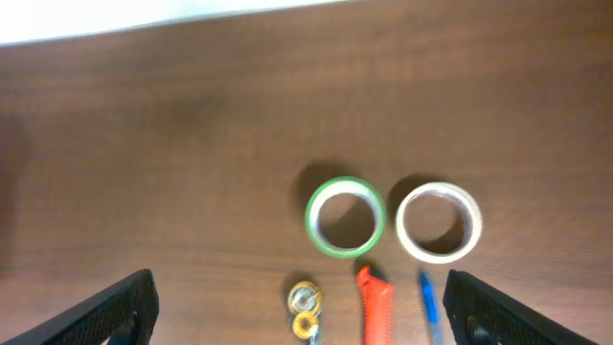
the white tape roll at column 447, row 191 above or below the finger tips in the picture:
above
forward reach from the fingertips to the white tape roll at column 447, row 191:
254 millimeters
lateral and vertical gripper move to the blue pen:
right: 142 millimeters and down: 210 millimeters
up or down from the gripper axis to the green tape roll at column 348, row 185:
down
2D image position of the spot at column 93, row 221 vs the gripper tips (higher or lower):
higher
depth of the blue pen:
356 millimeters
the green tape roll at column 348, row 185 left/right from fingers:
right: 51 millimeters
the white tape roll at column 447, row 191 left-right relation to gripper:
right
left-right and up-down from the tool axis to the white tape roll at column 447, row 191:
right: 169 millimeters and down: 102 millimeters
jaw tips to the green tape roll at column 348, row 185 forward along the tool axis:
256 millimeters
